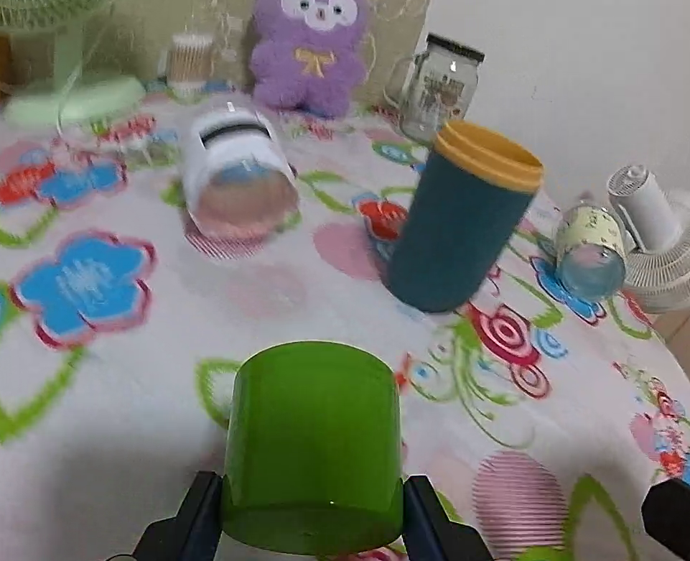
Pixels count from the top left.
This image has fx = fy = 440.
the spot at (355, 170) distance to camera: 409 millimeters
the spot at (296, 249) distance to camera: 282 millimeters
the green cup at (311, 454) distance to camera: 96 millimeters
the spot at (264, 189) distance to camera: 244 millimeters
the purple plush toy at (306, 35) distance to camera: 461 millimeters
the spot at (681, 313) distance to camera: 1078 millimeters
